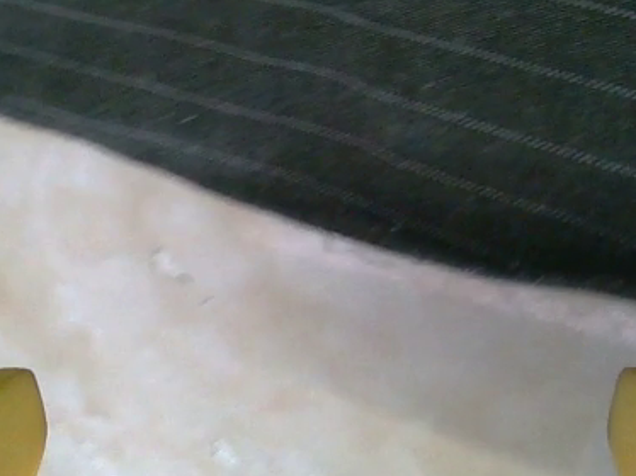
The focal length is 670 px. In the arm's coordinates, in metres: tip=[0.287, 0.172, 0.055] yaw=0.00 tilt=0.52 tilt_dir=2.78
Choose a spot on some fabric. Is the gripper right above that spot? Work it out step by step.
Fabric: pixel (490, 5)
Spot straight below the gripper: (438, 269)
Error right in the image: about 0.009 m
Error up in the image: about 0.053 m
Image right, in the arm's axes = (cos(yaw), sin(yaw)) = (cos(0.00), sin(0.00)) = (1.000, 0.000)
Image up, in the arm's axes = (-sin(yaw), cos(yaw)) = (0.000, 1.000)
Move = error right * image right + error up * image up = 0.009 * (1.000, 0.000) + 0.053 * (0.000, 1.000) = (0.009, 0.053) m
New position = tip + move = (0.287, 0.172) + (0.009, 0.053) = (0.296, 0.225) m
Distance to move = sqrt(0.009^2 + 0.053^2) = 0.054 m
Lined up (within 0.02 m)? 0.054 >= 0.02, so no
